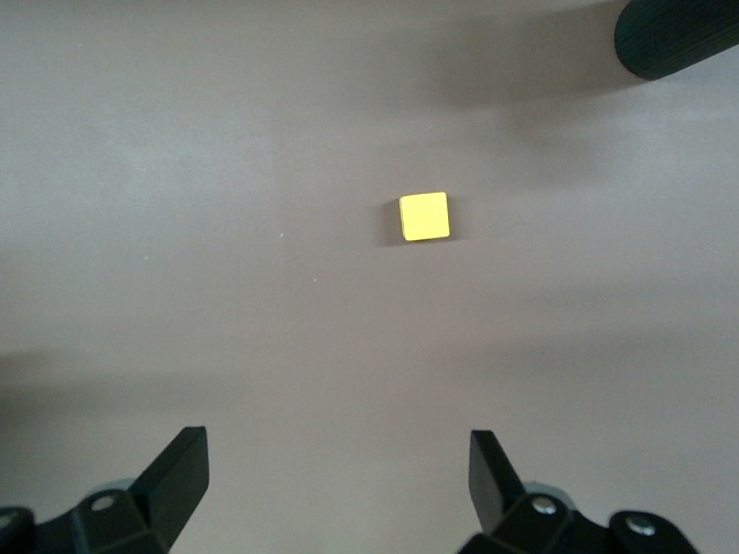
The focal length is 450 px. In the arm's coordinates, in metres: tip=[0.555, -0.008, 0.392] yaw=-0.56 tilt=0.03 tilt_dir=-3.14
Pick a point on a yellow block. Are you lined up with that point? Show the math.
Yellow block: pixel (424, 212)
Going straight down, the gripper lands at: (368, 284)
Error right in the image ≈ 0.063 m
Error up in the image ≈ 0.087 m
Image right, in the arm's axes = (cos(yaw), sin(yaw)) = (cos(-0.56), sin(-0.56)) = (0.847, -0.531)
Image up, in the arm's axes = (-sin(yaw), cos(yaw)) = (0.531, 0.847)
Move = error right × image right + error up × image up = 0.063 × (0.847, -0.531) + 0.087 × (0.531, 0.847) = (0.100, 0.040) m
New position = tip + move = (0.555, -0.008) + (0.100, 0.040) = (0.655, 0.032) m
Length of the move = √(0.100² + 0.040²) = 0.108 m
Lined up (within 0.02 m)? 0.108 ≥ 0.02, so no
